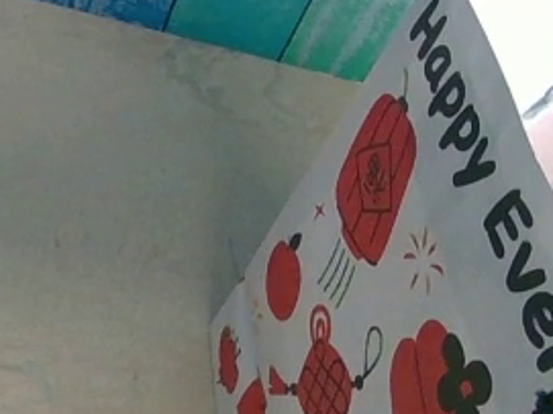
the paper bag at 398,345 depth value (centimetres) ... 26.8
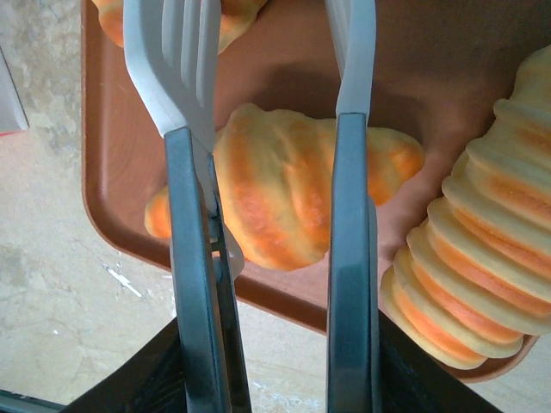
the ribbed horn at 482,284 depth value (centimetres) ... 12.9
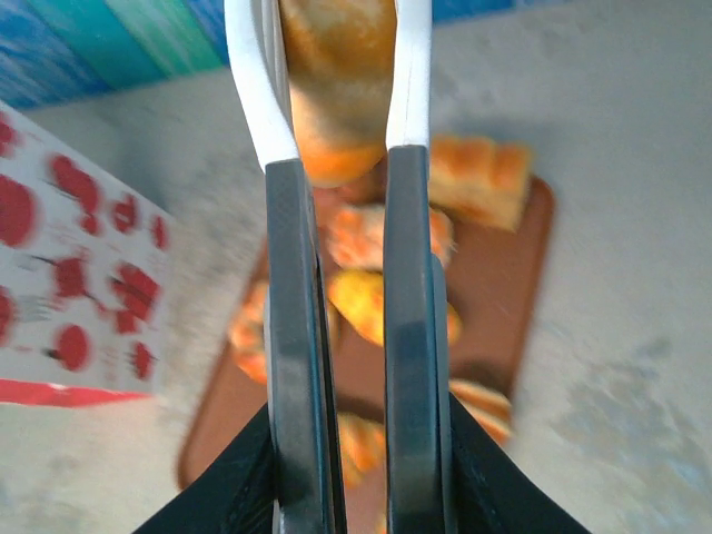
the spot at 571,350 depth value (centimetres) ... 36.2
